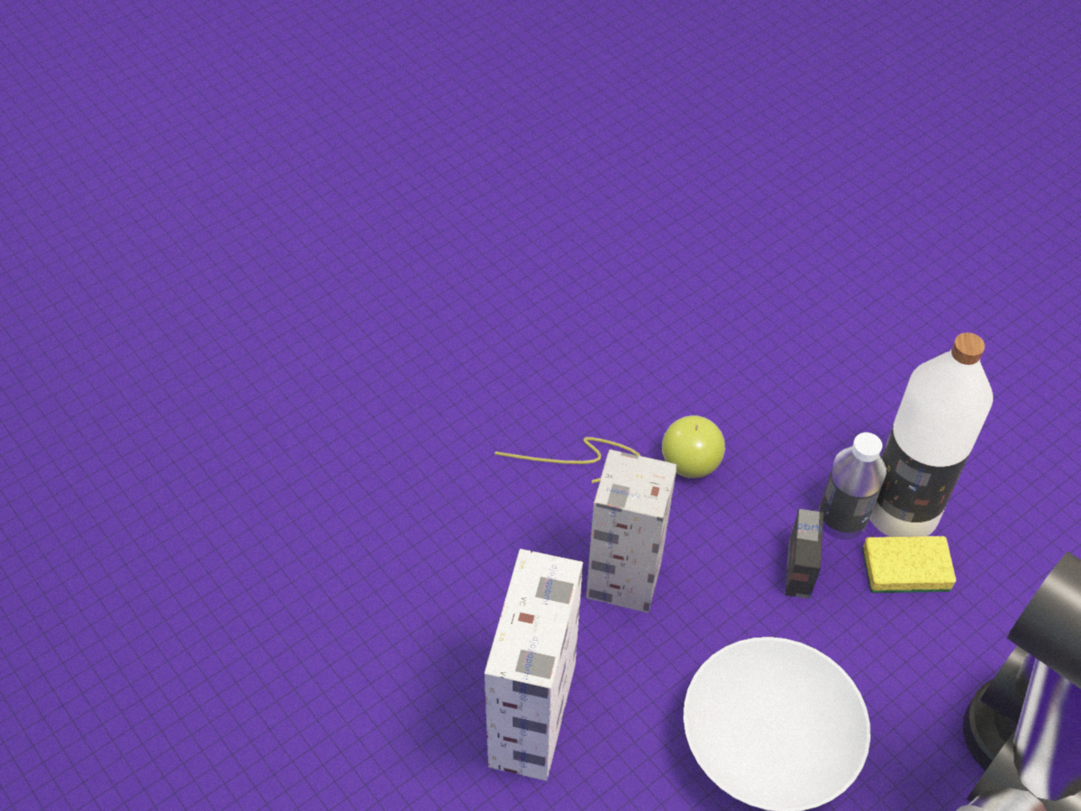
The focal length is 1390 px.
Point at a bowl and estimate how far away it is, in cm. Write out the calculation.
Position in the image: (776, 724)
Edge pixels: (685, 724), (868, 724)
Size in the image = 868 − 685 = 183 px
Physical size ≈ 19.0 cm
Depth = focal length × physical size / size in the image = 1390 × 19.0 / 183 = 144.3 cm
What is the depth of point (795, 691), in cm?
150.7
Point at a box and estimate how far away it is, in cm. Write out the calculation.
Position in the image: (804, 553)
Edge pixels: (801, 597), (808, 510)
Size in the image = √((808 − 801)² + (597 − 510)²) = 87 px
Physical size ≈ 9.9 cm
Depth = focal length × physical size / size in the image = 1390 × 9.9 / 87 = 158.2 cm
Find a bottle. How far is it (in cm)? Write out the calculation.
Position in the image: (932, 439)
Edge pixels: (895, 419), (969, 452)
Size in the image = √((969 − 895)² + (452 − 419)²) = 81 px
Physical size ≈ 8.5 cm
Depth = focal length × physical size / size in the image = 1390 × 8.5 / 81 = 145.9 cm
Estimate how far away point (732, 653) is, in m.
1.493
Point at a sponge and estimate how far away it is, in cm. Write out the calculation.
Position in the image: (908, 564)
Edge pixels: (865, 565), (951, 564)
Size in the image = √((951 − 865)² + (565 − 564)²) = 86 px
Physical size ≈ 9.9 cm
Depth = focal length × physical size / size in the image = 1390 × 9.9 / 86 = 160.0 cm
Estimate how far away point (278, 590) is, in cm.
159.1
